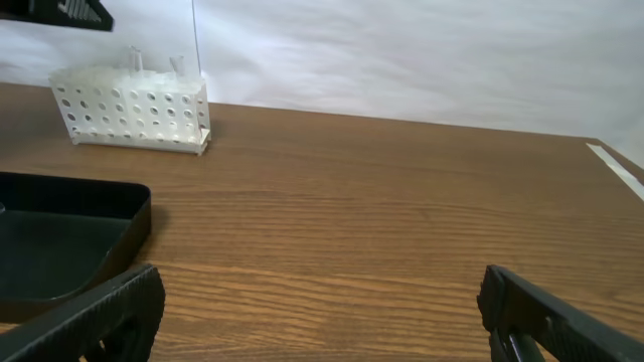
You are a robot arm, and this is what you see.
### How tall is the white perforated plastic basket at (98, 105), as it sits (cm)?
9.2

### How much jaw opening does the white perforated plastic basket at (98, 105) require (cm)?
9.5

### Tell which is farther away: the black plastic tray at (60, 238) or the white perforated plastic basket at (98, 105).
white perforated plastic basket

